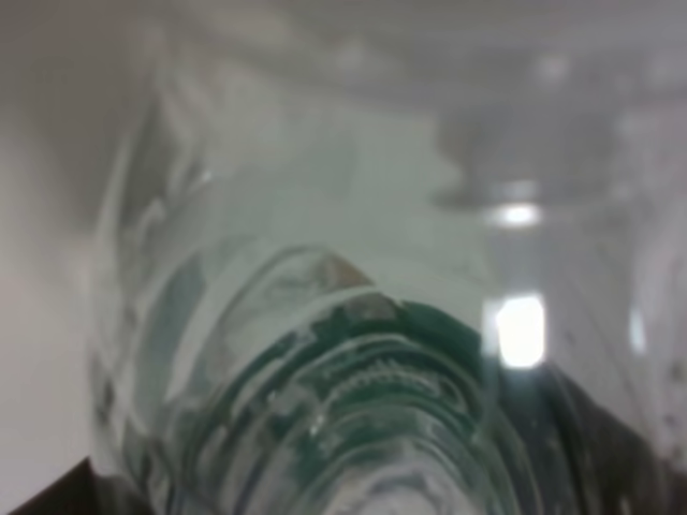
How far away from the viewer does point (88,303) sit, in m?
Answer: Roughly 0.235 m.
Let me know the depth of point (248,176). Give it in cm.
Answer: Roughly 26.6 cm.
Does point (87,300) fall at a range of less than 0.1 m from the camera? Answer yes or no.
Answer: No.
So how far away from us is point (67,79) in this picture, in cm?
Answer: Roughly 22.8 cm.
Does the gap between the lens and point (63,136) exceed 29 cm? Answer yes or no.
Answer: No.
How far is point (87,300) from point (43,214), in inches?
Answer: Roughly 1.3 in.
